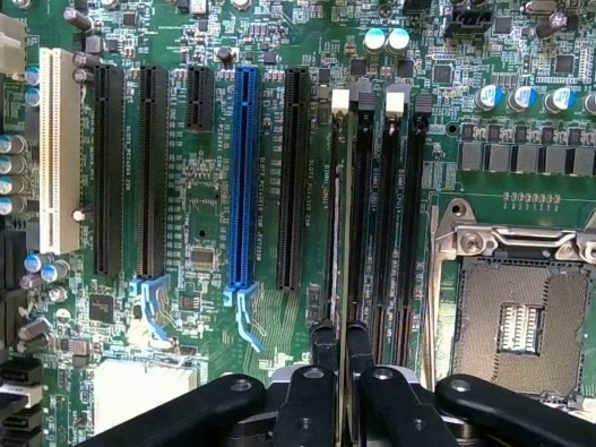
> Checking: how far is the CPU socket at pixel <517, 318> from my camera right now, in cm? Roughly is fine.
~18 cm
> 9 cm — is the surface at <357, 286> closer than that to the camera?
no
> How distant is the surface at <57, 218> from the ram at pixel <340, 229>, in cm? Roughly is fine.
~12 cm
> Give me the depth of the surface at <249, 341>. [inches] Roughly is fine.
~7 in
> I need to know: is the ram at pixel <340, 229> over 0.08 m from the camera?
yes
